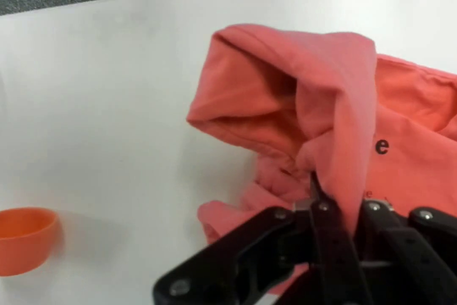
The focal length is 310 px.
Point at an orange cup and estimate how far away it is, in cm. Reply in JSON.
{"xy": [27, 241], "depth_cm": 26.3}
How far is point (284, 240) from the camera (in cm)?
11.8
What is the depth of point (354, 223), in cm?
13.3
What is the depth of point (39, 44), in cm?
29.5
